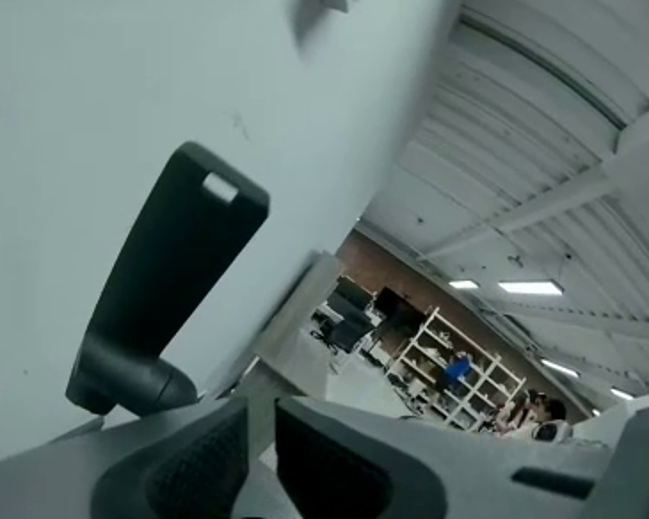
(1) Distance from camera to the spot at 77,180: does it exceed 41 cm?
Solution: no
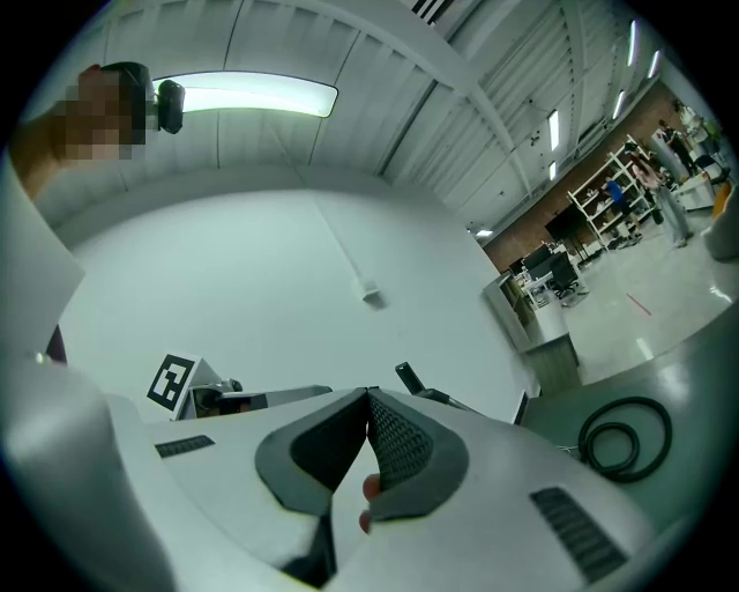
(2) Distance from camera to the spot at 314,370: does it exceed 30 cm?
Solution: yes
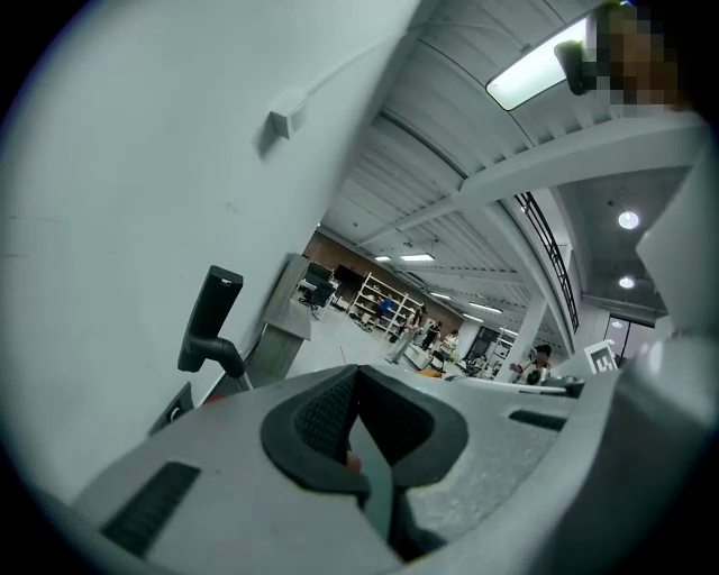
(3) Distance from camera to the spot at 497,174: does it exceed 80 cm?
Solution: yes
